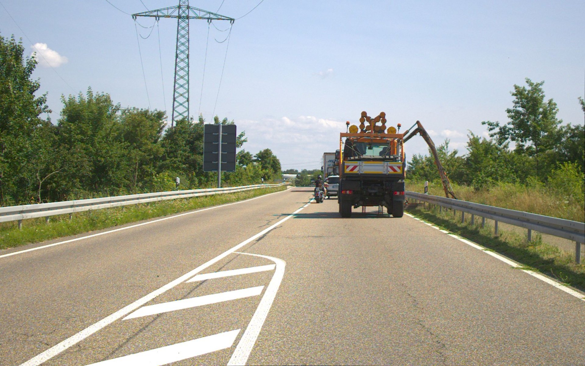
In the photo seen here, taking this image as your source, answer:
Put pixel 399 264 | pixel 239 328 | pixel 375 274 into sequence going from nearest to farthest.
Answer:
pixel 239 328, pixel 375 274, pixel 399 264

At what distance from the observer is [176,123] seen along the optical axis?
7967cm

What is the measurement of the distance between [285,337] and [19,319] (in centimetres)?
293

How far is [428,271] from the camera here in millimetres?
16150

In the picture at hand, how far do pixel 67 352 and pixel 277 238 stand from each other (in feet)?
49.9

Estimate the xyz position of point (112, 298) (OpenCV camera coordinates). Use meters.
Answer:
(-2.14, 1.42, 12.57)

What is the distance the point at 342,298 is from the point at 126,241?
10.4 metres

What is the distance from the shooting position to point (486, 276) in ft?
50.8

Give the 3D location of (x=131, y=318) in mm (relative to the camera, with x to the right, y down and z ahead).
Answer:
(-1652, 1434, 10824)

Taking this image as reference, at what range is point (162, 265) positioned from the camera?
55.3 ft

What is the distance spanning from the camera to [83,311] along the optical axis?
36.8 ft

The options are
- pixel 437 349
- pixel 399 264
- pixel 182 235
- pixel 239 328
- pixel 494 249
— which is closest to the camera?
pixel 437 349

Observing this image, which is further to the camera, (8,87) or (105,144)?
(105,144)

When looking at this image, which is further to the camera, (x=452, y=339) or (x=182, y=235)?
(x=182, y=235)

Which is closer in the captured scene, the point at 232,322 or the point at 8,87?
the point at 232,322

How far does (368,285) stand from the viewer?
1425cm

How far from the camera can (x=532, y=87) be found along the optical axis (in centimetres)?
5690

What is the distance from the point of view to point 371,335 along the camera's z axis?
9780 mm

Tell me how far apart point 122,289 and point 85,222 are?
482 inches

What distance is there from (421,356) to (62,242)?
14.6 meters

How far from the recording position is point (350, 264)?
17403 millimetres

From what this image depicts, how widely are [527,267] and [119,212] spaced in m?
14.0

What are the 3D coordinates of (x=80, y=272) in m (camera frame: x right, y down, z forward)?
(-3.17, 1.40, 15.77)
